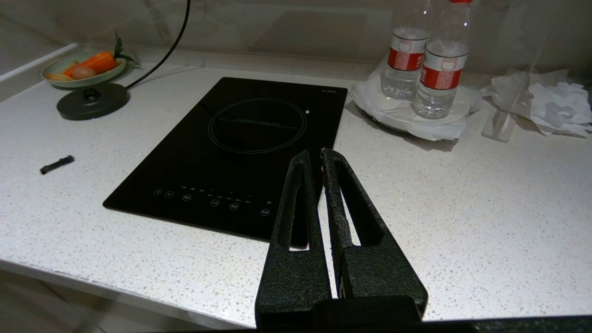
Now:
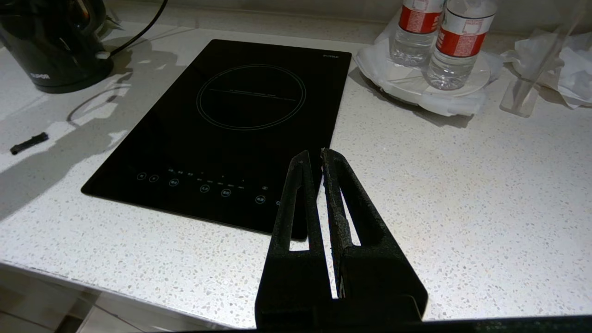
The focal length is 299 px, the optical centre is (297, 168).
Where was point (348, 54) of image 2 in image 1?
[345, 90]
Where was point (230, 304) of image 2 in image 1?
[237, 303]
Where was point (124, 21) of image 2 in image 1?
[144, 62]
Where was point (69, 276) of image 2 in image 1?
[90, 279]
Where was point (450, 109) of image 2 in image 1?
[435, 134]
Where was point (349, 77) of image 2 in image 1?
[346, 109]
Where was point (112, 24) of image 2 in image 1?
[133, 64]
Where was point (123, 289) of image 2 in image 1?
[139, 290]
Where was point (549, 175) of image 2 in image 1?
[527, 191]
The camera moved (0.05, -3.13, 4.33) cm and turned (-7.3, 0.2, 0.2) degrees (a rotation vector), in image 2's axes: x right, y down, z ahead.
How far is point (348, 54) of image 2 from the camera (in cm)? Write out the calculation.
In image 1: (345, 90)
Lens distortion: small
Corrected for the turn = (345, 90) rotated by (7.3, -0.2, -0.2) degrees = (346, 48)
Parallax in y = 48 - 54 = -6 px, too small to triangulate
Depth ≈ 59.6 cm
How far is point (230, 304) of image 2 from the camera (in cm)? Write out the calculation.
In image 1: (237, 303)
Lens distortion: small
Corrected for the turn = (237, 303) rotated by (7.3, -0.2, -0.2) degrees = (239, 260)
Parallax in y = 260 - 304 = -44 px
Pixels from centre = 260 - 168 = 92 px
Depth = (focal length · move down - pixels from centre · move ahead) / parallax = (299 · (-3.13) - 92 · 4.33) / (-44) = (-935.87 - 398.36) / (-44) = -1334.23 / (-44) = 30.3 cm
